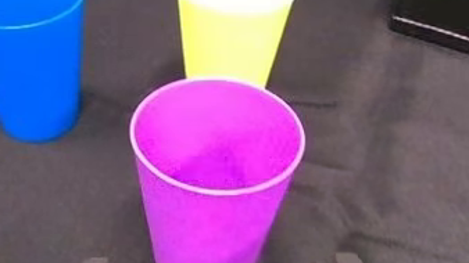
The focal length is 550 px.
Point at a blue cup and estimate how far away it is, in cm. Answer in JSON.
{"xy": [22, 49], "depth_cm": 25.8}
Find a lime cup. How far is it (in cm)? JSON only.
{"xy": [233, 18], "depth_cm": 26.8}
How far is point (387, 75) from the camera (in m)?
0.376
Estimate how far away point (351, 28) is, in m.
0.423
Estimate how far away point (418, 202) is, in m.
0.287
